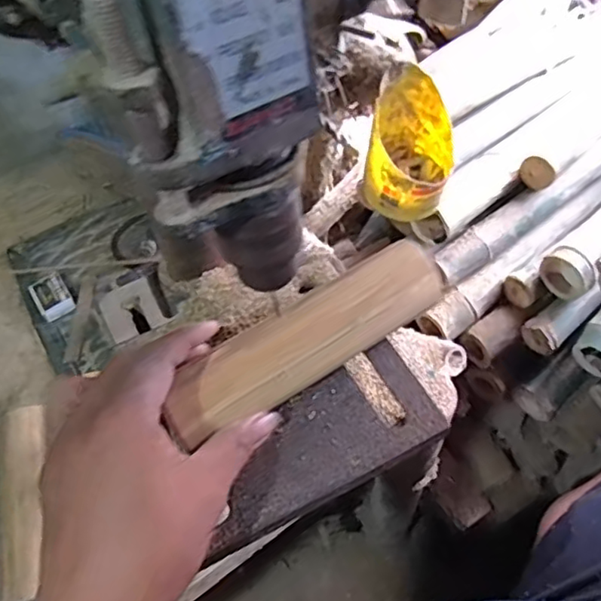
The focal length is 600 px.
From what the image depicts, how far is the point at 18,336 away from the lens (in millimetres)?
728

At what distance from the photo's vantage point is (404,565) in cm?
101.1

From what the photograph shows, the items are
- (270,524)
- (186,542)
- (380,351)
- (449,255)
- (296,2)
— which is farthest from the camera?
(449,255)

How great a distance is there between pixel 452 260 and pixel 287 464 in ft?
1.554

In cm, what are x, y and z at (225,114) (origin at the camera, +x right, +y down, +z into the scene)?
(-2.4, -6.3, 20.3)

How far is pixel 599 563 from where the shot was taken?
1.742ft

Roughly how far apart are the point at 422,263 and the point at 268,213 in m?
0.135

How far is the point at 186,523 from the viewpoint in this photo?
0.280 meters

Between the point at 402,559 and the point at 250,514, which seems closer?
the point at 250,514

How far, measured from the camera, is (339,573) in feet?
3.328

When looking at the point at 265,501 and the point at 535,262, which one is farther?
the point at 535,262

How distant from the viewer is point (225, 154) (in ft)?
0.700

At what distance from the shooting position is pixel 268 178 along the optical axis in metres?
0.239

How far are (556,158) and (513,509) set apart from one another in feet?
1.734

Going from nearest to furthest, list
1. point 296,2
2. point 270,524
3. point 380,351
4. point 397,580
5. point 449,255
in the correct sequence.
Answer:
point 296,2
point 270,524
point 380,351
point 449,255
point 397,580

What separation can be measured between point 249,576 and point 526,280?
650 millimetres

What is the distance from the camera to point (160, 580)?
267 mm

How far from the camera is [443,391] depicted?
0.621 meters

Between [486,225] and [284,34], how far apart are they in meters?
0.625

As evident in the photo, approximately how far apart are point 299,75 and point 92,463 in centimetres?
18.5

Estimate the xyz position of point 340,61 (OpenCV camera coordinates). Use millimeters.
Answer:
(41, -233, 577)

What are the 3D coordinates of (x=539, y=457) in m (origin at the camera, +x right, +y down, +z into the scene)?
(0.358, 0.233, 0.881)

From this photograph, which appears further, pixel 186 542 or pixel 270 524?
pixel 270 524
